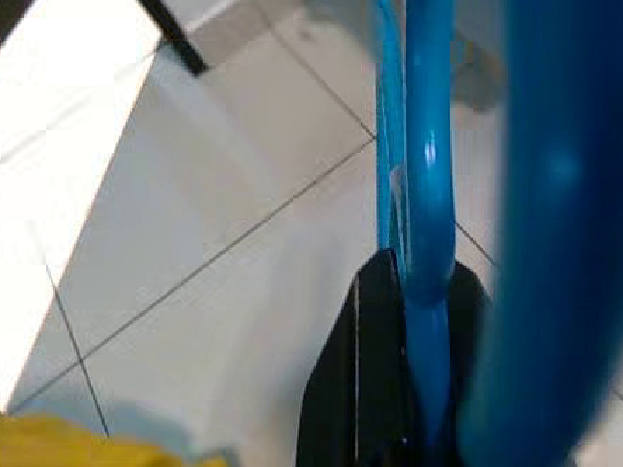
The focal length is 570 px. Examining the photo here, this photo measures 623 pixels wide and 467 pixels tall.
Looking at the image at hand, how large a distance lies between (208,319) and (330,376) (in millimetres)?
821

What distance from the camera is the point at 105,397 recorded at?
890 millimetres

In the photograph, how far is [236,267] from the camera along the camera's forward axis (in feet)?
2.92

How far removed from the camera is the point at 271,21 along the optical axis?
107.4 cm

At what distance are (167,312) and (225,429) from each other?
0.20 meters

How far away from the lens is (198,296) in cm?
89.3

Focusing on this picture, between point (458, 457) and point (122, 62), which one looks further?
point (122, 62)

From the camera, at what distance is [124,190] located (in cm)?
102.5

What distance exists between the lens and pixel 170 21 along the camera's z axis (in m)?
0.99

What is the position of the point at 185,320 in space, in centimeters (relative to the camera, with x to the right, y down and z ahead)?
(-18.7, 12.9, 88.7)

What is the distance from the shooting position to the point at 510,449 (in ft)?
0.20

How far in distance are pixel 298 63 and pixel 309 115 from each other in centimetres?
12.4

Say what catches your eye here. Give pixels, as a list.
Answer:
- thin blue plastic hanger (424,140)

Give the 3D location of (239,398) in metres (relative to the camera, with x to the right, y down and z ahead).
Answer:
(-0.099, 0.230, 0.824)

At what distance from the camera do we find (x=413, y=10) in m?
0.07

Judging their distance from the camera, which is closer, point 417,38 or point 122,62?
point 417,38

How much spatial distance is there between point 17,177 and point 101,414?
1.698ft
